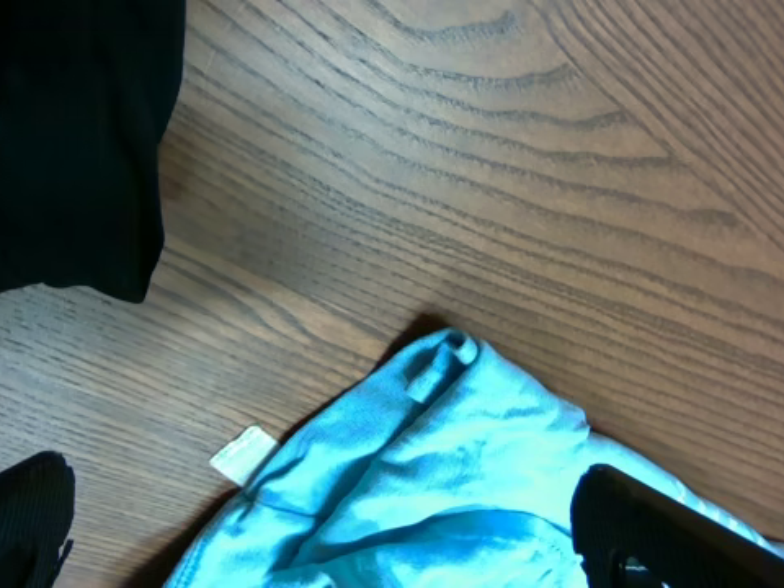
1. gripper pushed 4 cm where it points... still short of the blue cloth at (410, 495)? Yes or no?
yes
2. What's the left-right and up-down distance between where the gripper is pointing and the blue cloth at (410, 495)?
3.5 cm to the right, then 9.6 cm down
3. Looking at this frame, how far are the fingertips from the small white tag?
about 13.7 cm
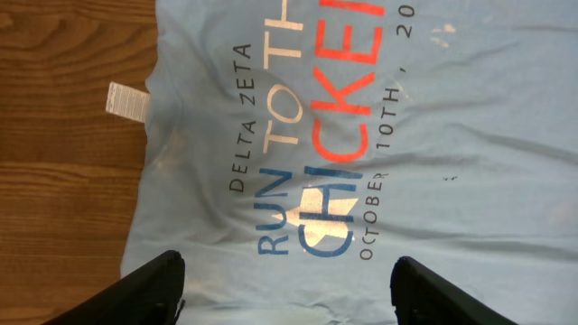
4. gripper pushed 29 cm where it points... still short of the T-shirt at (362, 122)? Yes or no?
no
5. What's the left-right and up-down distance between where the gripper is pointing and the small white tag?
14.2 cm to the left, then 0.8 cm up
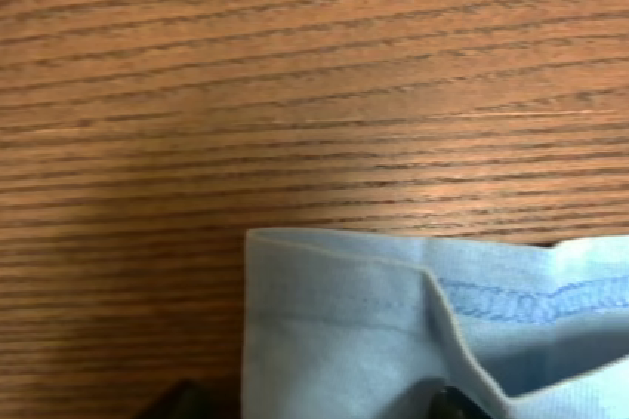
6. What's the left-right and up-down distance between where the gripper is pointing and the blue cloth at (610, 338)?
5.8 cm to the right, then 1.3 cm up
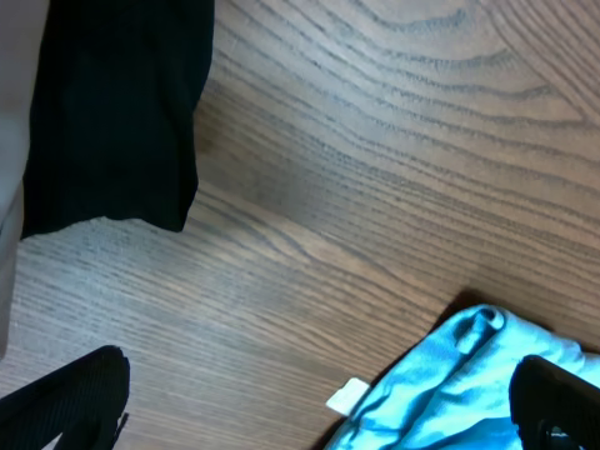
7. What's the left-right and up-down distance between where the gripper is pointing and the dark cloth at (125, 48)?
4.9 cm to the left, then 6.8 cm up
